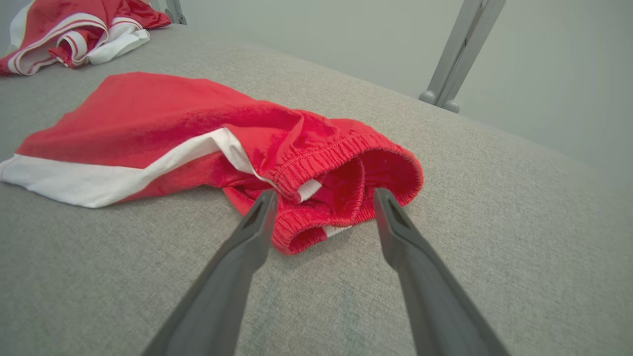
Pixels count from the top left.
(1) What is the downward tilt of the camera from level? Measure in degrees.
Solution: 48
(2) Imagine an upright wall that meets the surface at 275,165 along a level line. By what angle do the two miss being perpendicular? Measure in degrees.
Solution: 41
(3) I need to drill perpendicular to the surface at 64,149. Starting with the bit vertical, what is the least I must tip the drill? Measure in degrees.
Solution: 55
